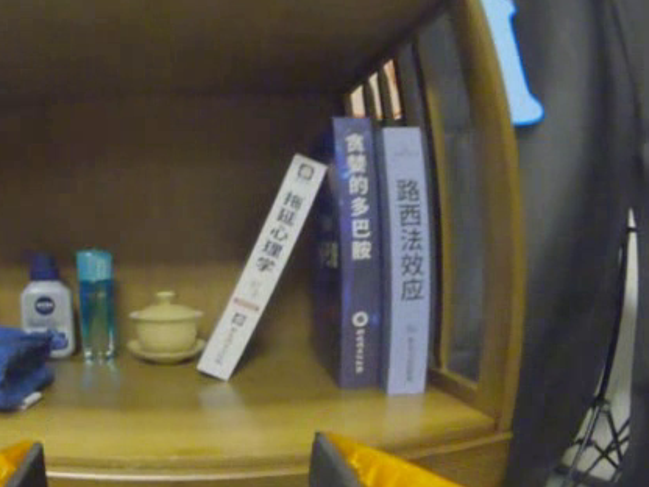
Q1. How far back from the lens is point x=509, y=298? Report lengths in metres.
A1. 0.34 m

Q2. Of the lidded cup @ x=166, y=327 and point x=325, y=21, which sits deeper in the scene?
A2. the lidded cup @ x=166, y=327

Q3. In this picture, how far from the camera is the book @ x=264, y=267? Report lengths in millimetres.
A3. 466 mm

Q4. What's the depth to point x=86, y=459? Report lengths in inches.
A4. 11 in

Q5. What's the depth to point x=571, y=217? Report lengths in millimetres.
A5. 842 mm

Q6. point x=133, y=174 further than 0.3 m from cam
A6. yes

